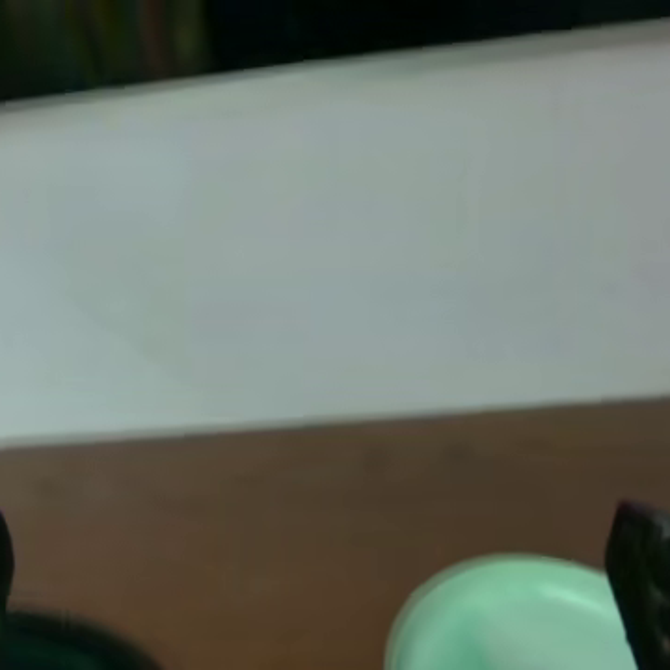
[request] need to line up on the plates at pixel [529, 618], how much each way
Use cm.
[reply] right 15.0 / down 26.1
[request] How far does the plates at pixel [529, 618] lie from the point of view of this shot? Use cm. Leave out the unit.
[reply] 39.1
